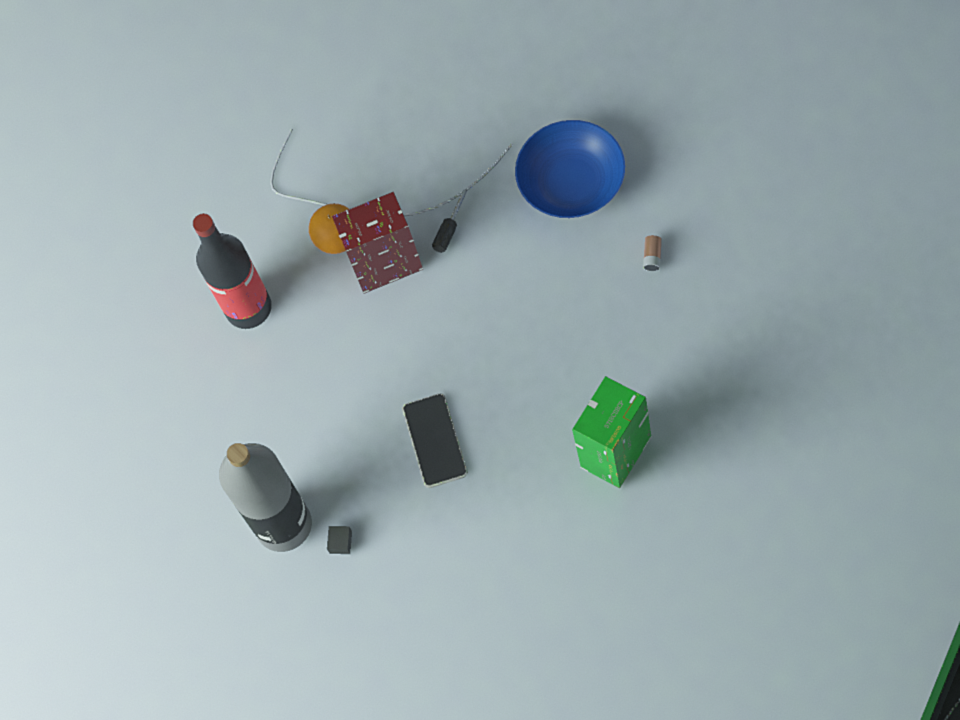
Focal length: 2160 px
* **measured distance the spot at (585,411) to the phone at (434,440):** 0.29 m
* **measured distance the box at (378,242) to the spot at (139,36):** 0.66 m
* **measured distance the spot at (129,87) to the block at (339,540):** 0.89 m
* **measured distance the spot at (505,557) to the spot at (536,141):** 0.68 m
